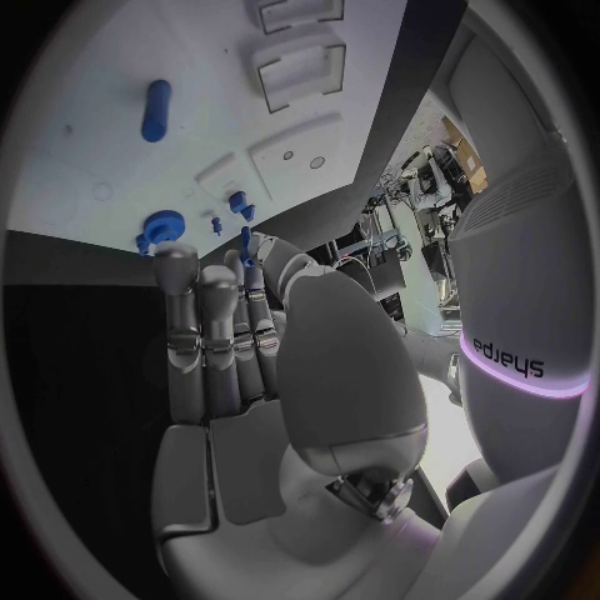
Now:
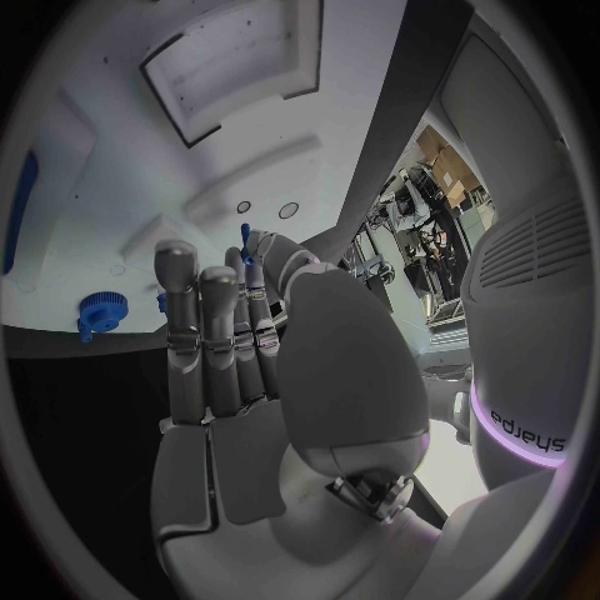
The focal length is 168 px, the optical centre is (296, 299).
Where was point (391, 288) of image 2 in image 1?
[407, 265]
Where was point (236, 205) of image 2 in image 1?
[283, 153]
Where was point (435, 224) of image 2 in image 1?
[456, 207]
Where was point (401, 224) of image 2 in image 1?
[422, 202]
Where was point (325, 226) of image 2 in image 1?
[344, 182]
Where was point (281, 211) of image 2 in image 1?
[312, 163]
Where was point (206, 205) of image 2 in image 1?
[265, 150]
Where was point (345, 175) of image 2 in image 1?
[360, 142]
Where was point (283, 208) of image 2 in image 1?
[313, 160]
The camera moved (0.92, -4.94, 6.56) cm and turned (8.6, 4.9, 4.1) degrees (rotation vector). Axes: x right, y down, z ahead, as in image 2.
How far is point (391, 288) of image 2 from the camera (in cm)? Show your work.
In image 1: (407, 265)
Lens distortion: too large to triangulate
Estimated depth ≈ 293.8 cm
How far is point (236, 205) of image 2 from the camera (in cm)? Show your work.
In image 1: (283, 153)
Lens distortion: too large to triangulate
Estimated depth ≈ 12.3 cm
